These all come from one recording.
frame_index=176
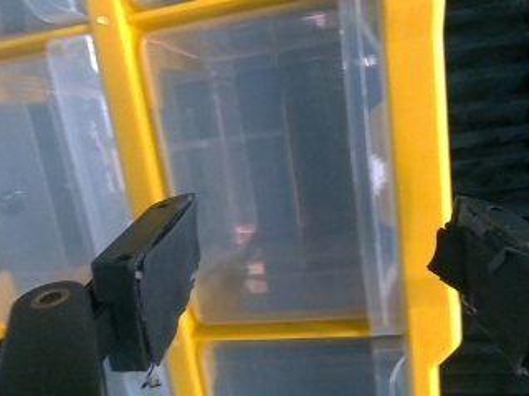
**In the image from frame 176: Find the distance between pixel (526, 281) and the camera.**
6.5cm

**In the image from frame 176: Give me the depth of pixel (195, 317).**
14.8cm

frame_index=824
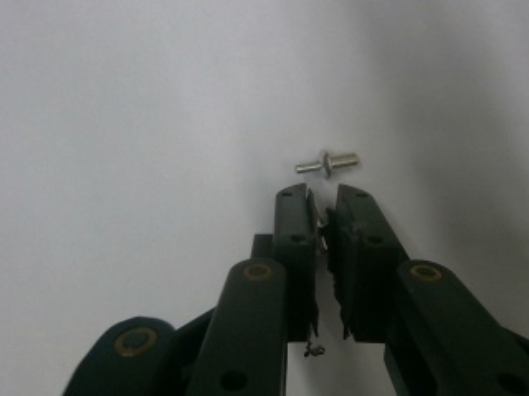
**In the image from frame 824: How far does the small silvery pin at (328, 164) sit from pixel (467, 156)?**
4.4cm

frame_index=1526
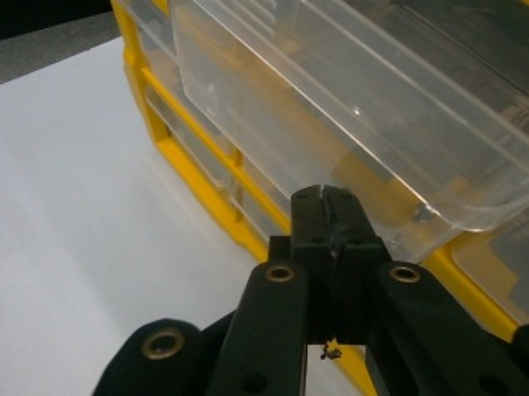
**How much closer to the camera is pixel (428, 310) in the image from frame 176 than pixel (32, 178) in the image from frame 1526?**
26.0cm

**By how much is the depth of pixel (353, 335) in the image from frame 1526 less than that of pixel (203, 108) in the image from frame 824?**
3.5cm

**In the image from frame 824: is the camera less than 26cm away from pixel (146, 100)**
yes

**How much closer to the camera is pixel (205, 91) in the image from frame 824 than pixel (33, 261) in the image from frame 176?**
4.4cm

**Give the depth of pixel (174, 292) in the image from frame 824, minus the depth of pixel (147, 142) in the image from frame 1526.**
-28.9cm

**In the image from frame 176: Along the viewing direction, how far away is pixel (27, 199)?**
15.5cm

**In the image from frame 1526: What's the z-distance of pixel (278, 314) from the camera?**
6.2cm

